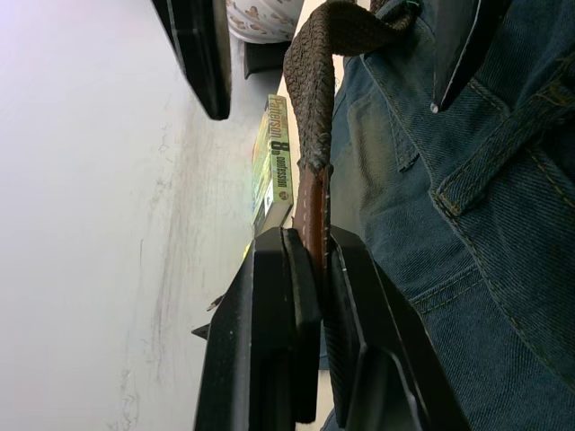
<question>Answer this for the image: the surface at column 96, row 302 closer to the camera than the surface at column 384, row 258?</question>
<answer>Nope</answer>
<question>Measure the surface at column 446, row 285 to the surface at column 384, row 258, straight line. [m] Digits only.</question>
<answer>0.07</answer>
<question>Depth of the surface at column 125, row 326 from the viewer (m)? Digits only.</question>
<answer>0.59</answer>
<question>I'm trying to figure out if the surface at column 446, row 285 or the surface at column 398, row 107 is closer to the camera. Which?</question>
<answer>surface at column 446, row 285</answer>
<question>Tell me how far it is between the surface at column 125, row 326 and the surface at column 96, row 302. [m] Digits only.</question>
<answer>0.07</answer>
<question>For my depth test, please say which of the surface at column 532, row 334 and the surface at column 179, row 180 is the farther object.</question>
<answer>surface at column 179, row 180</answer>
